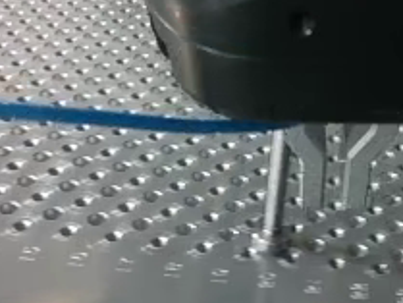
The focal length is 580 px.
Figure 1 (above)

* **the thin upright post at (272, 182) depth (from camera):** 0.244 m
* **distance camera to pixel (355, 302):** 0.237 m
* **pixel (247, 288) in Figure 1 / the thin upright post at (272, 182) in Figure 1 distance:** 0.046 m
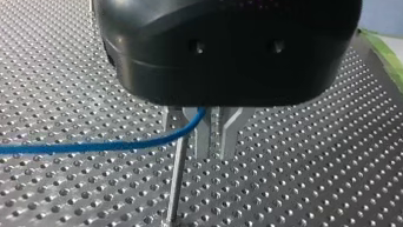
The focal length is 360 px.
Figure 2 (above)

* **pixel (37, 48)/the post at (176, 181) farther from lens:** pixel (37, 48)
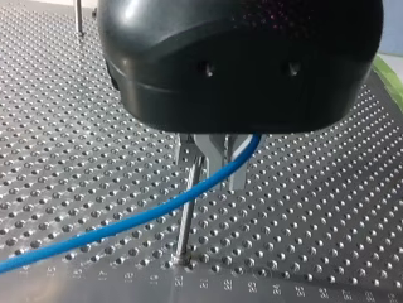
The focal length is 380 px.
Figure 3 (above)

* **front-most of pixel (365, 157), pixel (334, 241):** pixel (334, 241)
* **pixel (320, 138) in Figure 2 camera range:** 0.453 m
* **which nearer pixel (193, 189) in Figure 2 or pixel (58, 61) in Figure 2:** pixel (193, 189) in Figure 2
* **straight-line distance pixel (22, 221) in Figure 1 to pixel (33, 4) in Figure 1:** 0.241 m
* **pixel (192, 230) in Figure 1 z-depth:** 0.274 m
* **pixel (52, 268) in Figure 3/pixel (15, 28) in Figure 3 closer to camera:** pixel (52, 268) in Figure 3
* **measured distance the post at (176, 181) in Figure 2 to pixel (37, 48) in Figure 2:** 0.386 m
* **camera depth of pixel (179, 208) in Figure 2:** 0.323 m
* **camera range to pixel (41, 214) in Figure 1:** 0.279 m
